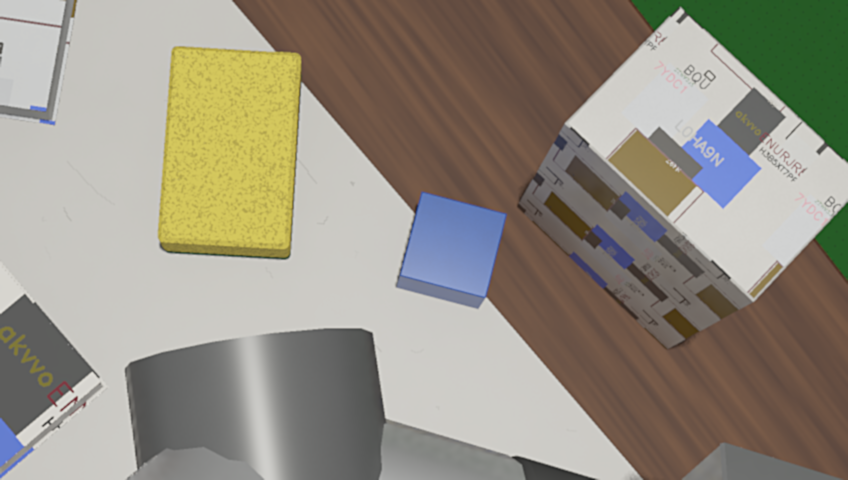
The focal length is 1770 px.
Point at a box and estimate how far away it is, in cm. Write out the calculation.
Location: (684, 184)
Endpoints: (590, 97), (777, 275)
Size in pixels = sqrt((777 - 590)**2 + (275 - 97)**2) = 258 px
True size ~ 9.5 cm
Distance from the camera = focal length * true size / size in pixels = 1770 * 9.5 / 258 = 65.2 cm
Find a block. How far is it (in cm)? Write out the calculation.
Location: (451, 250)
Endpoints: (439, 298), (464, 203)
Size in pixels = sqrt((464 - 439)**2 + (298 - 203)**2) = 98 px
True size ~ 4.5 cm
Distance from the camera = focal length * true size / size in pixels = 1770 * 4.5 / 98 = 81.3 cm
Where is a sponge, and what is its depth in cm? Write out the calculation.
Location: (230, 153)
Endpoints: (223, 255), (236, 49)
Size in pixels = sqrt((236 - 223)**2 + (255 - 49)**2) = 206 px
True size ~ 9.2 cm
Distance from the camera = focal length * true size / size in pixels = 1770 * 9.2 / 206 = 79.0 cm
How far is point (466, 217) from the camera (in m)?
0.779
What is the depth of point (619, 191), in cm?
67.0
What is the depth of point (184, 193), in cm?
77.9
